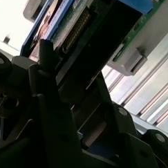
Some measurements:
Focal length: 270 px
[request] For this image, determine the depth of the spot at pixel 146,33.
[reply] 44 centimeters.
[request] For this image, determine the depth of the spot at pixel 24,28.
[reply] 43 centimeters.
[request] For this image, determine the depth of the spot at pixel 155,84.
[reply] 50 centimeters.
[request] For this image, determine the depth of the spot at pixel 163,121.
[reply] 54 centimeters.
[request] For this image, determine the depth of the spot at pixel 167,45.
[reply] 46 centimeters.
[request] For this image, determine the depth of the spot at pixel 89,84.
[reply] 14 centimeters.
